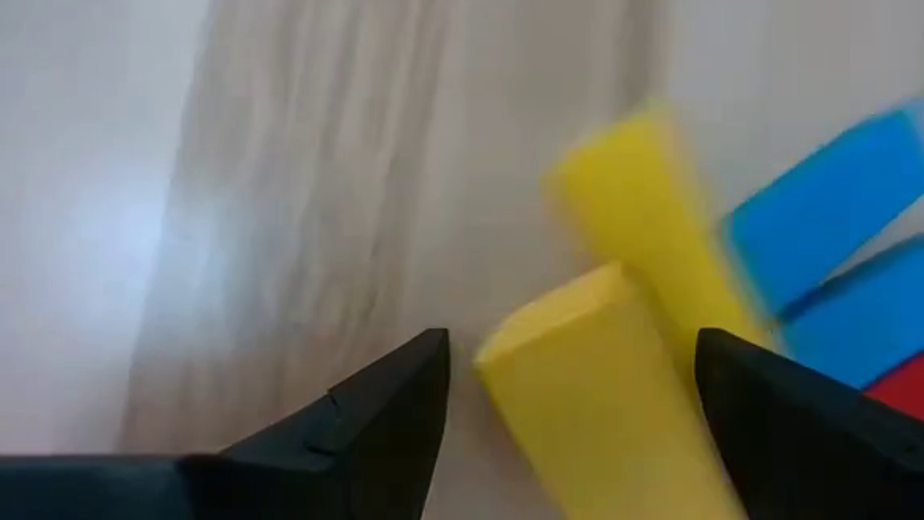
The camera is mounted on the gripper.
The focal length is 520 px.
(1) If a strip of tape covers one side edge of the picture far enough to hide the blue block at pixel (886, 311) but not the yellow block at pixel (573, 363), which edge is it on: right or left?
Solution: Right.
(2) If the gripper moved left, as seen from its wrist camera, would that carry it toward the blue block at pixel (886, 311)?
Solution: No.
(3) Would turning the camera left reduce the error in centring the red block at pixel (910, 388)?
Solution: No.
(4) If the image is rotated 180 degrees, which side of the red block at pixel (910, 388) does the yellow block at pixel (573, 363) end up on: left or right?
Solution: Right.
